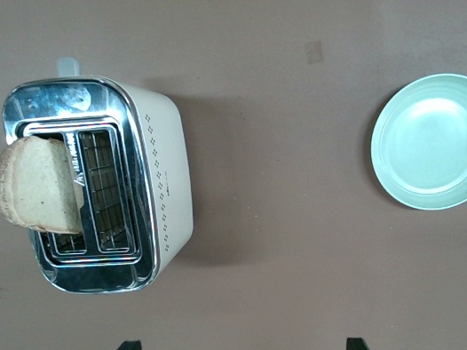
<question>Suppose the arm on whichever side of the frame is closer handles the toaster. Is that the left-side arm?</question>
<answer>Yes.</answer>
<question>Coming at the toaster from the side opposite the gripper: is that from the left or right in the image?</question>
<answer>Left.</answer>
